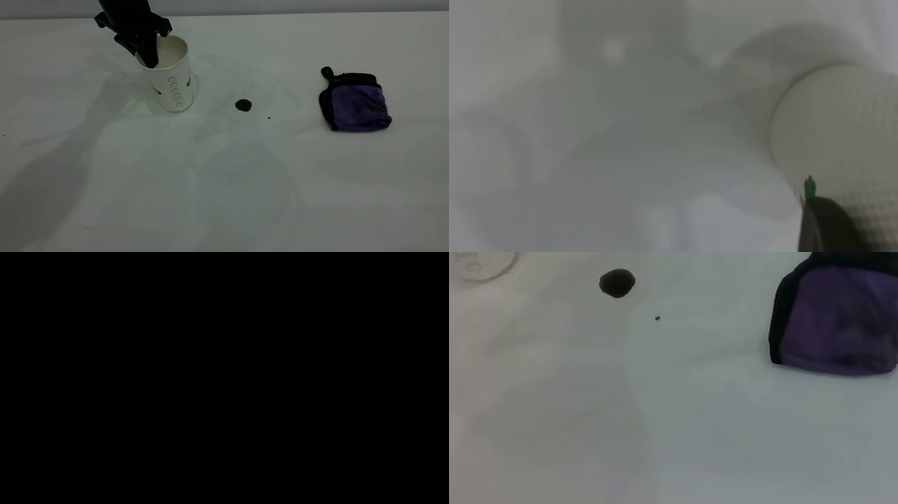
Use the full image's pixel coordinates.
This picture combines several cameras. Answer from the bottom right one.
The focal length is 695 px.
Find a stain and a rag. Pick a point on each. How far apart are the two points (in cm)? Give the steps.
Stain: pixel (616, 283), depth ≈ 61.3 cm
Rag: pixel (844, 314), depth ≈ 55.9 cm
Offset across the image ≈ 19.7 cm
Depth offset = 61.3 - 55.9 = 5.4 cm
Distance = sqrt(offset across the image^2 + depth offset^2) = sqrt(19.7^2 + 5.4^2) = 20.4 cm
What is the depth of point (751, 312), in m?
0.59
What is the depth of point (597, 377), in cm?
56.0
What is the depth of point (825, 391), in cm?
54.2
